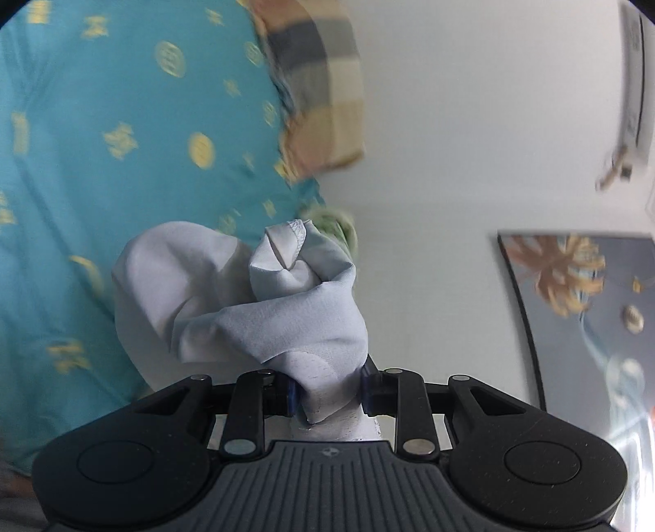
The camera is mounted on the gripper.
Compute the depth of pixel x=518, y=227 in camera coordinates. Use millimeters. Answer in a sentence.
From where the picture was taken, pixel x=518, y=227 is about 1216 millimeters away.
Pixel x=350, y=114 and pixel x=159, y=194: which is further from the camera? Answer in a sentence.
Between pixel x=350, y=114 and pixel x=159, y=194, the object deeper in the scene is pixel x=350, y=114.
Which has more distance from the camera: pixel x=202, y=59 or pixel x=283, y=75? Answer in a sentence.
Of pixel x=283, y=75 and pixel x=202, y=59, the more distant from the viewpoint is pixel x=283, y=75.
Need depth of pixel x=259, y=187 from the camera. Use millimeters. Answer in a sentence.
Pixel x=259, y=187 is at a depth of 822 millimeters.
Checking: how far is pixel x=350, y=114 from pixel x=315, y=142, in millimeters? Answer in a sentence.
Between pixel x=350, y=114 and pixel x=315, y=142, the distance is 208 millimeters.
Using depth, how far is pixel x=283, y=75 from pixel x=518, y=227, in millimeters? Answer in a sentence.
The distance from pixel x=283, y=75 to pixel x=518, y=227 is 1178 millimeters.
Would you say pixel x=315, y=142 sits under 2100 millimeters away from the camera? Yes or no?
Yes
